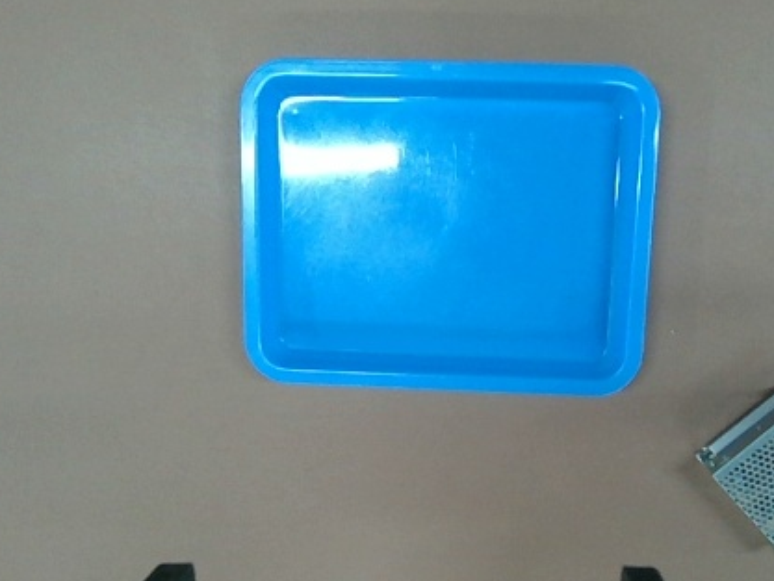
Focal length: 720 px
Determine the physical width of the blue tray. 0.335 m
